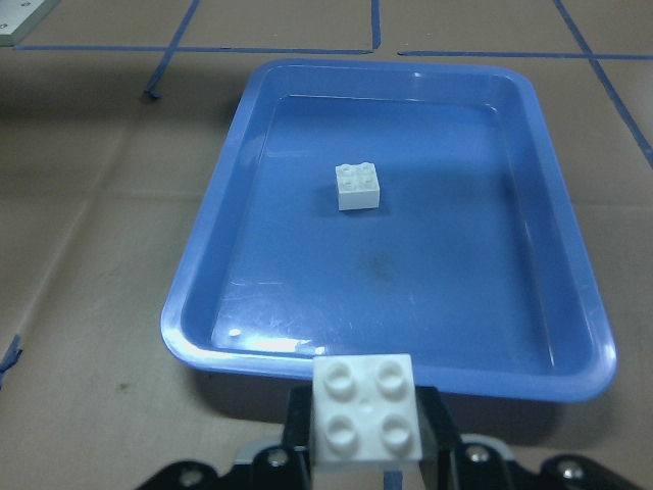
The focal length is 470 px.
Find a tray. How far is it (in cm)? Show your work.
Location: (465, 276)
Endpoints: (201, 207), (580, 238)
Apparent size = √((580 - 201)² + (238 - 207)²) = 380 px
Real size ≈ 26.2 cm
Depth = focal length × real size / apparent size = 470 × 26.2 / 380 = 32.4 cm
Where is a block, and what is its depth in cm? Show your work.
Location: (359, 191)
Endpoints: (356, 165), (359, 209)
Apparent size = √((359 - 356)² + (209 - 165)²) = 44 px
Real size ≈ 3.6 cm
Depth = focal length × real size / apparent size = 470 × 3.6 / 44 = 38.5 cm
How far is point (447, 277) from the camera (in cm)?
33.3
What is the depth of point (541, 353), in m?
0.294
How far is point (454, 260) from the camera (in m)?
0.342
